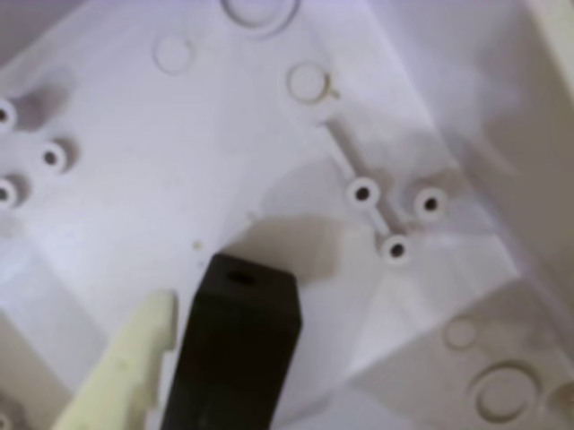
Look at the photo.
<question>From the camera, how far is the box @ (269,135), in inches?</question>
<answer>About 5.9 inches from the camera.</answer>
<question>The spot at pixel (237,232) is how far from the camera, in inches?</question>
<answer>6.1 inches, roughly.</answer>
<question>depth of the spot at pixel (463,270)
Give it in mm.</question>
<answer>Depth: 157 millimeters.</answer>
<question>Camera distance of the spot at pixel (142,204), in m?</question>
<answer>0.154 meters.</answer>
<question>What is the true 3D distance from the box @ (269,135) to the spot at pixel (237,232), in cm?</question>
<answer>roughly 2.1 centimeters</answer>
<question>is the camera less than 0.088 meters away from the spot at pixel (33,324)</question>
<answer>no</answer>
